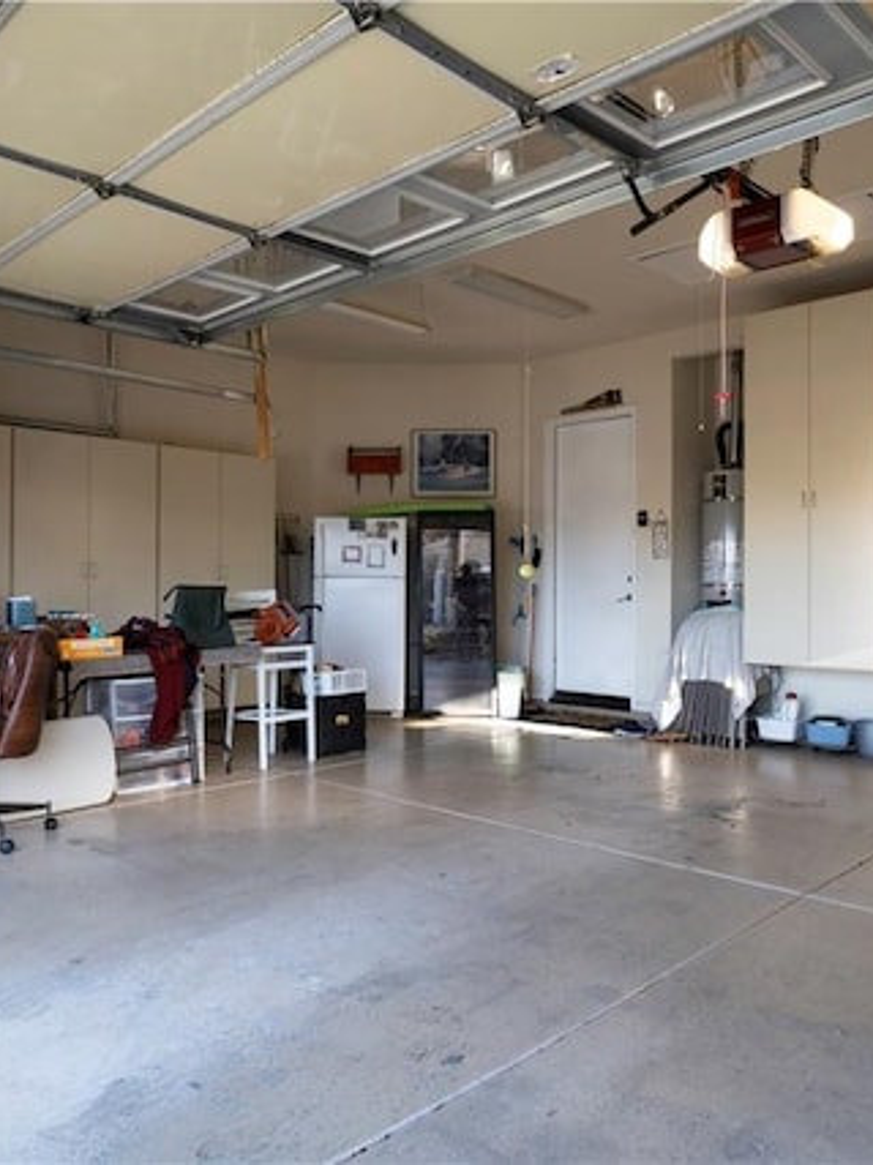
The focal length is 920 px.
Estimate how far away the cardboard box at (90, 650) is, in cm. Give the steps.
Edge pixels: (58, 651), (123, 646)
Physical size: about 33.2 cm
Size in pixels = sqrt((123 - 58)^2 + (651 - 646)^2) = 65 px
Depth = focal length * physical size / size in pixels = 920 * 33.2 / 65 = 469.9 cm
